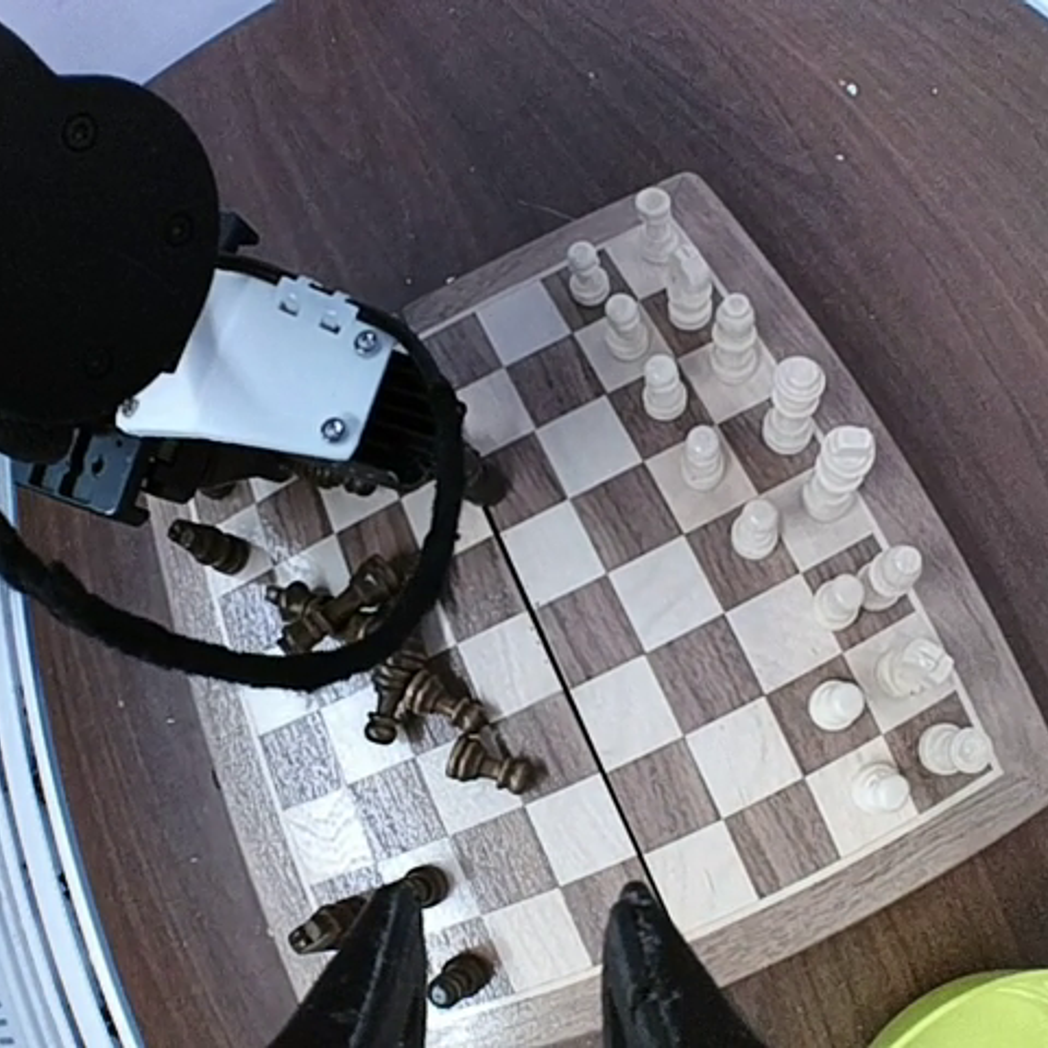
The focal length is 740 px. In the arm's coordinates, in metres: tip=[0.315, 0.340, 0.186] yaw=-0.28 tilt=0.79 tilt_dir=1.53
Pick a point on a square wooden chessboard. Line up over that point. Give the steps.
Square wooden chessboard: pixel (642, 660)
Spot straight below the gripper: (617, 833)
Gap right in the image ~ 0.011 m
Gap up in the image ~ 0.057 m
Image right, in the arm's axes = (cos(yaw), sin(yaw)) = (cos(-0.28), sin(-0.28)) = (0.961, -0.276)
Image up, in the arm's axes = (-sin(yaw), cos(yaw)) = (0.276, 0.961)
Move = gap right * image right + gap up * image up = 0.011 * (0.961, -0.276) + 0.057 * (0.276, 0.961) = (0.026, 0.052) m
Target = tip + move = (0.315, 0.340) + (0.026, 0.052) = (0.341, 0.392) m
Distance to move = sqrt(0.026**2 + 0.052**2) = 0.058 m
Lined up already (within 0.02 m)? 0.058 >= 0.02, so no
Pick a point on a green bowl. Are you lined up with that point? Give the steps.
Green bowl: pixel (996, 1009)
Spot straight below the gripper: (617, 833)
Gap right in the image ~ 0.136 m
Gap up in the image ~ -0.084 m
Image right, in the arm's axes = (cos(yaw), sin(yaw)) = (cos(-0.28), sin(-0.28)) = (0.961, -0.276)
Image up, in the arm's axes = (-sin(yaw), cos(yaw)) = (0.276, 0.961)
Move = gap right * image right + gap up * image up = 0.136 * (0.961, -0.276) + (-0.084) * (0.276, 0.961) = (0.108, -0.118) m
Target = tip + move = (0.315, 0.340) + (0.108, -0.118) = (0.423, 0.222) m
Distance to move = sqrt(0.108**2 + (-0.118)**2) = 0.160 m
Lined up (within 0.02 m)? 0.160 >= 0.02, so no
